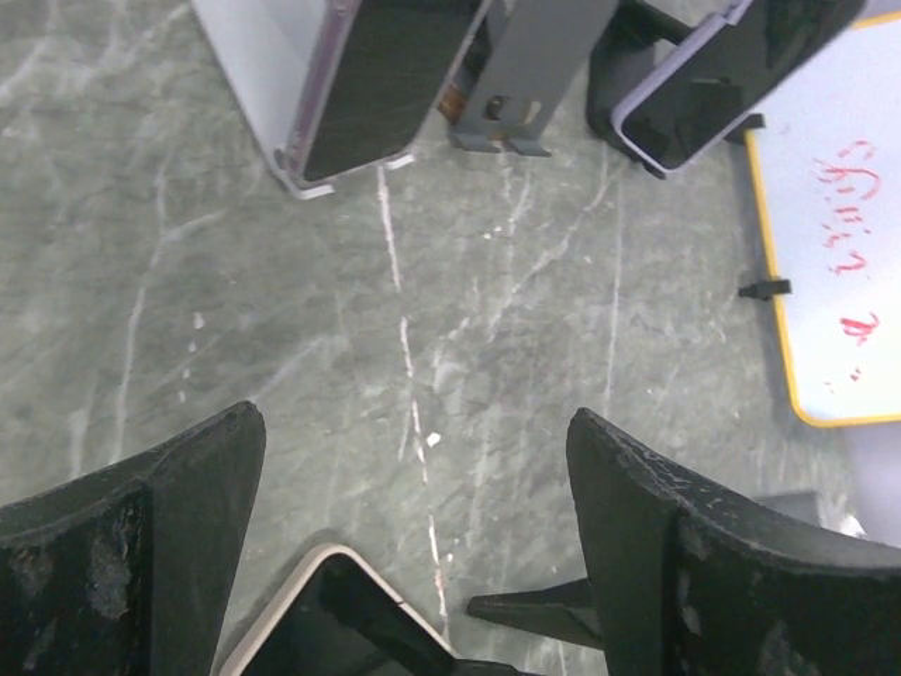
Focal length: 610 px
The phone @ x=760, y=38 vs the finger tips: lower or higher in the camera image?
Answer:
higher
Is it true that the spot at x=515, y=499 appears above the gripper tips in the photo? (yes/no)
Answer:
no
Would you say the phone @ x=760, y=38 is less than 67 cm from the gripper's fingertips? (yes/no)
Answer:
yes
